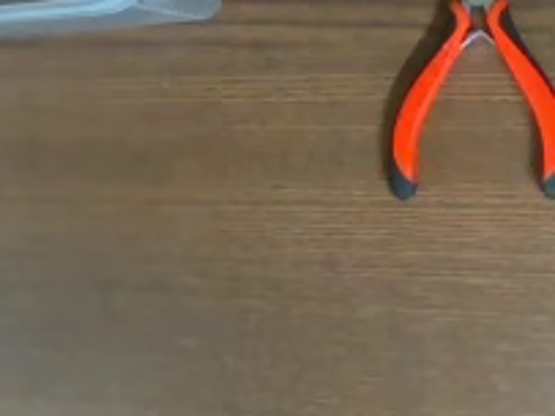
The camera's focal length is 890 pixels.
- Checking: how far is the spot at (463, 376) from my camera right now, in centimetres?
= 37.8
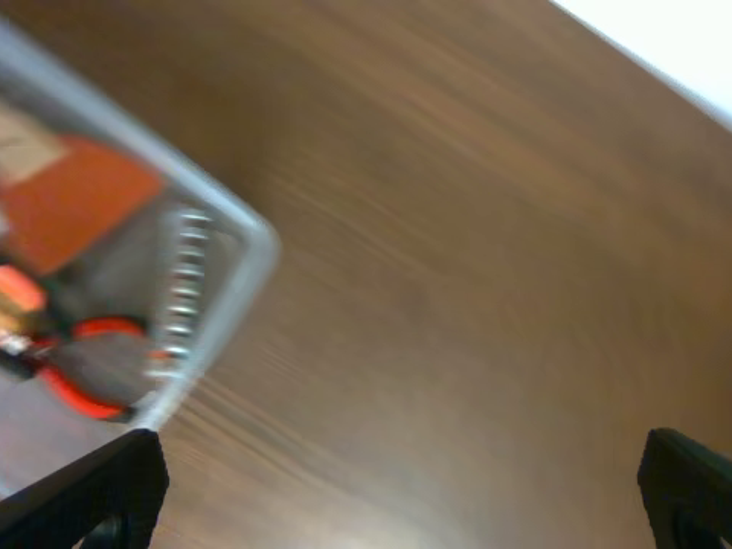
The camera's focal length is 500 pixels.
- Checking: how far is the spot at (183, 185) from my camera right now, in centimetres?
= 36.4
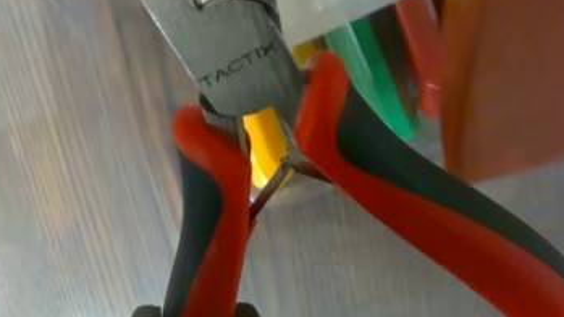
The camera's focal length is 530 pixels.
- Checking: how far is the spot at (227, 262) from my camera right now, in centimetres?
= 8.3
